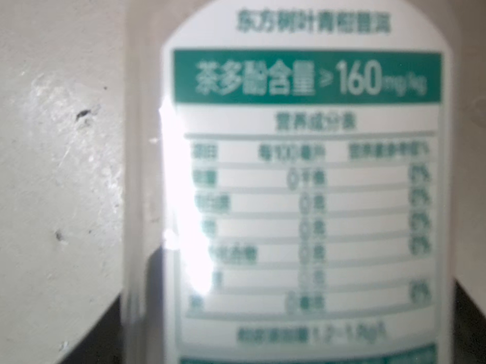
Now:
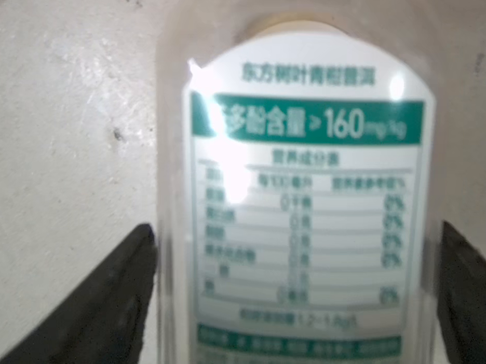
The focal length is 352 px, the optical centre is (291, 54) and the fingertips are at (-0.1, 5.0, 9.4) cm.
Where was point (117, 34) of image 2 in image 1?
[65, 147]
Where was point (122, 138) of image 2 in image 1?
[63, 238]
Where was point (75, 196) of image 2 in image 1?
[14, 291]
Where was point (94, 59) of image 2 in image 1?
[42, 169]
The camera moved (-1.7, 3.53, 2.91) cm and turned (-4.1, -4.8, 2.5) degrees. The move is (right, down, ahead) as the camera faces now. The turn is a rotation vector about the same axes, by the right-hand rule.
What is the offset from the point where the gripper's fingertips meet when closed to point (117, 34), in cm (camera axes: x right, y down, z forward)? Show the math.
In image 1: (65, 147)
Lens distortion: small, but non-square pixels can throw off triangulation
Estimated depth ≈ 12.3 cm
Right of the camera = (x − centre x) × depth ÷ focal length = (117 − 291) × 12.3 ÷ 352 = -6.1 cm
Down from the camera = (y − centre y) × depth ÷ focal length = (34 − 54) × 12.3 ÷ 352 = -0.7 cm
From the fingertips = (right, down, depth) − fingertips = (-6.1, -0.7, 12.3) − (-0.1, 5.0, 9.4) = (-6.0, -5.7, 2.9) cm
Between the fingers? no
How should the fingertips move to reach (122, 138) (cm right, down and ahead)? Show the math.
In image 1: (63, 238)
Lens distortion: small, but non-square pixels can throw off triangulation
Estimated depth ≈ 12.6 cm
Right of the camera ≈ -6.0 cm
Down from the camera ≈ 2.8 cm
From the fingertips = (right, down, depth) − fingertips = (-6.0, 2.8, 12.6) − (-0.1, 5.0, 9.4) = (-5.9, -2.2, 3.2) cm
Between the fingers? no
